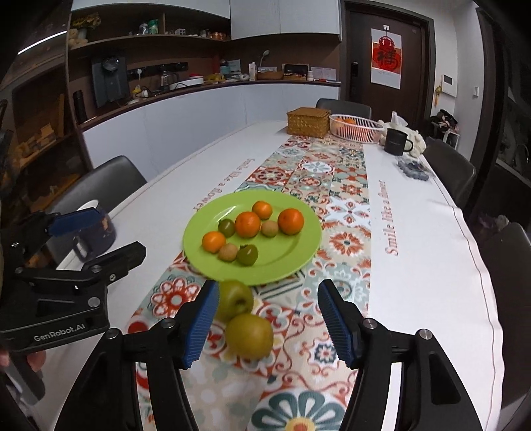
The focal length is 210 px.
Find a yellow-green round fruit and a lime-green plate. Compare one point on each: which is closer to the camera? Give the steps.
Yellow-green round fruit: at (248, 334), depth ≈ 17.3 cm
Lime-green plate: at (282, 255), depth ≈ 29.9 cm
Comparison: 17.3 < 29.9
Answer: yellow-green round fruit
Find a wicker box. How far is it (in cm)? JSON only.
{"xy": [307, 121], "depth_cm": 74.6}
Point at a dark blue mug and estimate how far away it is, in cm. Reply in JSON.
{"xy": [95, 240], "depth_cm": 28.8}
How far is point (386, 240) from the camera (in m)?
0.32
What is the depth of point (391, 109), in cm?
165.4
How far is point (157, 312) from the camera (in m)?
0.23
